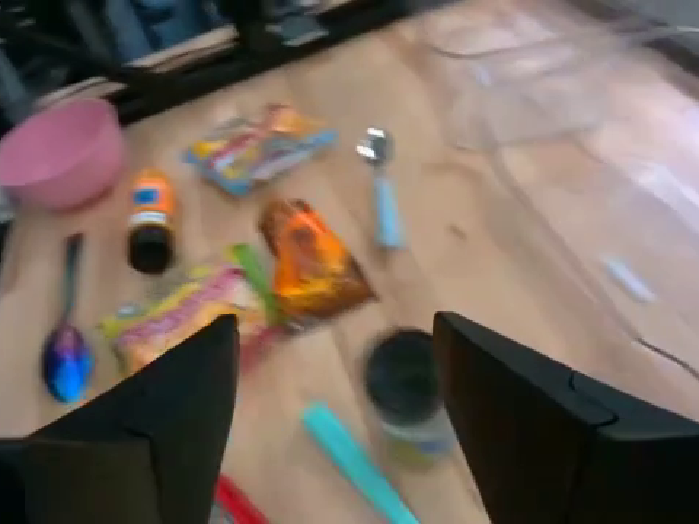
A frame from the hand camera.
Euclidean distance the point at (555,422) to the point at (44,312) (centimetres) = 48.5
Euclidean distance the point at (571,472) to the point at (236,44) (centimetres) = 68.1
Euclidean distance the point at (287,216) to the point at (361,220) (centimetres) = 6.9
